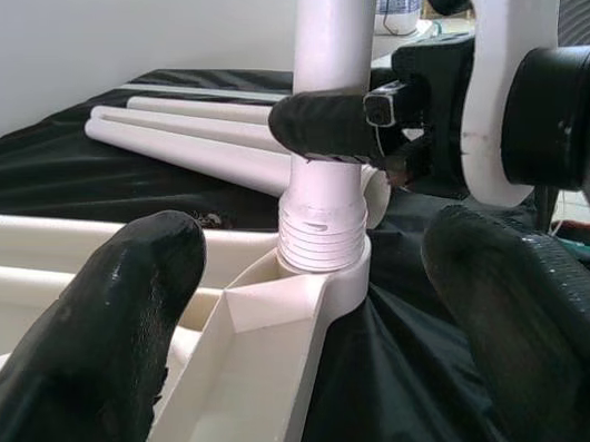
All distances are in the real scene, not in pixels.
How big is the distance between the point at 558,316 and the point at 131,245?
66 mm

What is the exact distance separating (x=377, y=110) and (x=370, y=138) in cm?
1.6

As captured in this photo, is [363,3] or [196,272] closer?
[196,272]

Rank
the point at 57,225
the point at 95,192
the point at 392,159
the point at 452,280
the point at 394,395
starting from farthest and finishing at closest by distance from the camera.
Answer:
the point at 95,192, the point at 57,225, the point at 394,395, the point at 392,159, the point at 452,280

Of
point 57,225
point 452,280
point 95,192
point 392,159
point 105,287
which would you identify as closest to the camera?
point 105,287

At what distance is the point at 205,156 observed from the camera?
1.275ft

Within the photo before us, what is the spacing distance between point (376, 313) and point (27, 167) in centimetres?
41.1

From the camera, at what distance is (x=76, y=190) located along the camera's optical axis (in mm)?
412

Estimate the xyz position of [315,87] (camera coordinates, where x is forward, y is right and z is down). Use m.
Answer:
(0.209, 0.010, -0.062)

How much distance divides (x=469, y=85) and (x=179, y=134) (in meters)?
0.372

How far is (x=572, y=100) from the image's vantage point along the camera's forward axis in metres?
0.122

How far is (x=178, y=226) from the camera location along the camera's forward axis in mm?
87

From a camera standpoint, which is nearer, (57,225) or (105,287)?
(105,287)

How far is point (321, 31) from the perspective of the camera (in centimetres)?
19.8

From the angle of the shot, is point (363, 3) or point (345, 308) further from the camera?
point (345, 308)

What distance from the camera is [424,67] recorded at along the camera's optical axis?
14.6 cm

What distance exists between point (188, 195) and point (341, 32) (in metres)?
0.224

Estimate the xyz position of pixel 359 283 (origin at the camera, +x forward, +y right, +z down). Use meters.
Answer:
(0.253, 0.035, 0.035)

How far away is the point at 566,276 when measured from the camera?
6.6 centimetres

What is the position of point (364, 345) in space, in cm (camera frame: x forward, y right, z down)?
(23.2, 3.5, 6.3)

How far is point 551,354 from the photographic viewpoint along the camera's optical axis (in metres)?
0.063

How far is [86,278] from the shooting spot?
67 millimetres
